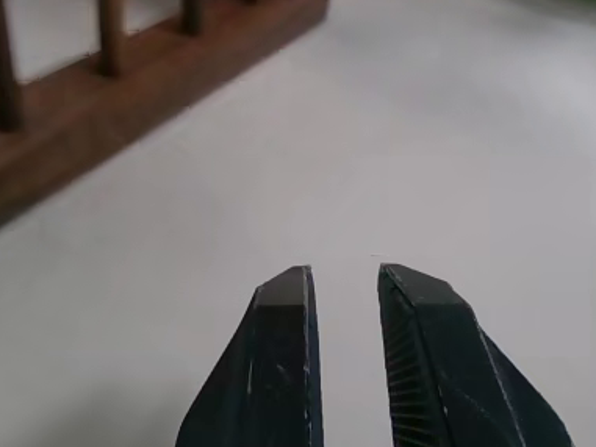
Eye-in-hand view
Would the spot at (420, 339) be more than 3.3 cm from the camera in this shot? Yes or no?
Yes

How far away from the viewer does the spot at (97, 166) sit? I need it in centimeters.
18.5 cm

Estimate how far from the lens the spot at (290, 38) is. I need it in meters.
0.255 m

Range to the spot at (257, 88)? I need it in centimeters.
23.2 cm

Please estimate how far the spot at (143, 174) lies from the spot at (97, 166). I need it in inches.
0.5 in

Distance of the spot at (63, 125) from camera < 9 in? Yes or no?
Yes

